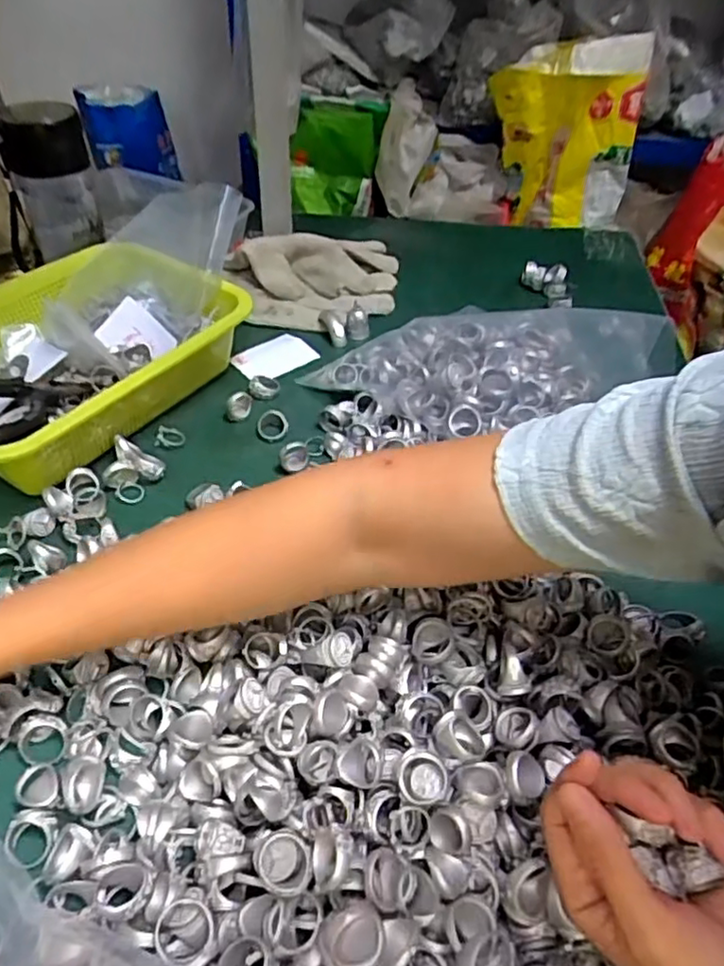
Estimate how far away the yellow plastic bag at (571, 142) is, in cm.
146.1
